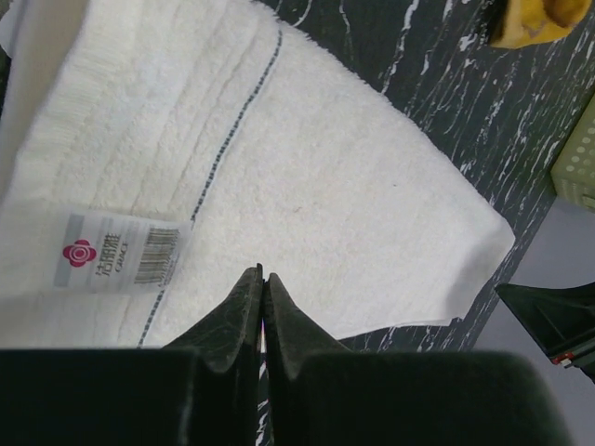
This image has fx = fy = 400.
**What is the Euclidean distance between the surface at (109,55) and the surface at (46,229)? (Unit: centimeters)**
5.7 centimeters

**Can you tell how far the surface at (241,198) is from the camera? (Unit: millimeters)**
176 millimeters

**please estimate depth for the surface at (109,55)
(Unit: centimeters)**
11.3 centimeters

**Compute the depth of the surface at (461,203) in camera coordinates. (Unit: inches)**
15.5 inches

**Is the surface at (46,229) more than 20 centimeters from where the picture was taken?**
No

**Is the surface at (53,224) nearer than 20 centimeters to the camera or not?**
Yes

